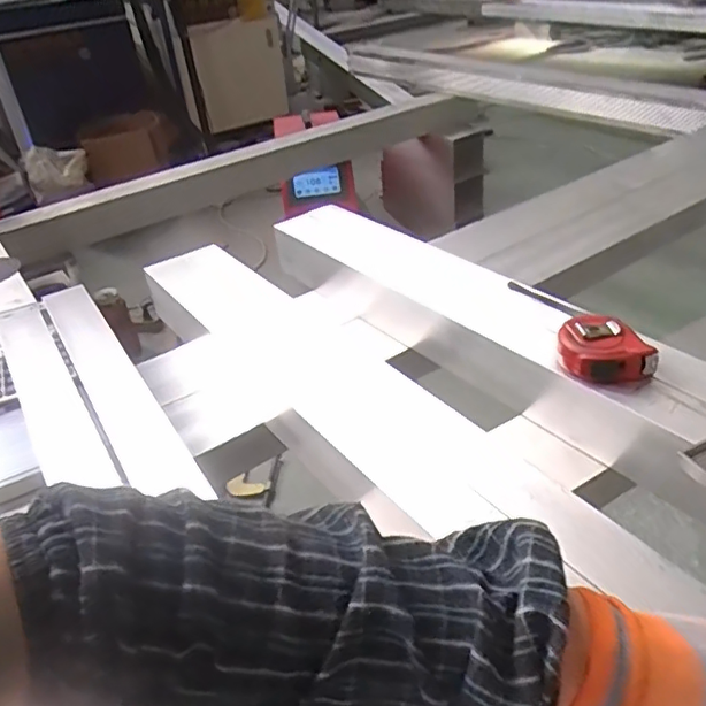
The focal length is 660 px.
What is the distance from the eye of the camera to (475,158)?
221.8 cm

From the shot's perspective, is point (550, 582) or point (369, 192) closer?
point (550, 582)

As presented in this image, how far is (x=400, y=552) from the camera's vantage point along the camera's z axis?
12.53 inches

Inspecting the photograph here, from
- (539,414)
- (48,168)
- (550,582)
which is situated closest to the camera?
(550,582)

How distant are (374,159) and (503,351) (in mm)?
1906

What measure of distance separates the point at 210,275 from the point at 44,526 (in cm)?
60.7

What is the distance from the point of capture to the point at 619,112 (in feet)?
6.130

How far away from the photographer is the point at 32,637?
0.819 ft

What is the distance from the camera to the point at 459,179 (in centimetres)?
225.0

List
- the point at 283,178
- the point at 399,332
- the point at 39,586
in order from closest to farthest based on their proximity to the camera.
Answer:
the point at 39,586 < the point at 399,332 < the point at 283,178

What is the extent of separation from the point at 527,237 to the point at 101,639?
0.815m

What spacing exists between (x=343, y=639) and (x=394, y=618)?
0.077ft

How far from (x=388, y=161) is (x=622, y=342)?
2.011 metres

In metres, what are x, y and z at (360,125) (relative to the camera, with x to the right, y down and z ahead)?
(0.025, -0.751, 2.188)

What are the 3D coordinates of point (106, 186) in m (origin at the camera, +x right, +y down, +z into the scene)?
(-0.601, -0.405, 1.612)

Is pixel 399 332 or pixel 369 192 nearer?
pixel 399 332

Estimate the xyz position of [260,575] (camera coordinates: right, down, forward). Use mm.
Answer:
(-40, 96, 284)

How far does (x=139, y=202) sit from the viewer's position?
1.876m

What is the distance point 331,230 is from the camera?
0.860 m

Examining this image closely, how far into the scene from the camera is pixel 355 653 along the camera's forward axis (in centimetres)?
27.9

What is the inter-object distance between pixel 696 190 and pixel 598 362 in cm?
64.7

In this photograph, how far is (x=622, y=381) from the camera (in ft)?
1.819

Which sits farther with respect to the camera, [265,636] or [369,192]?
[369,192]
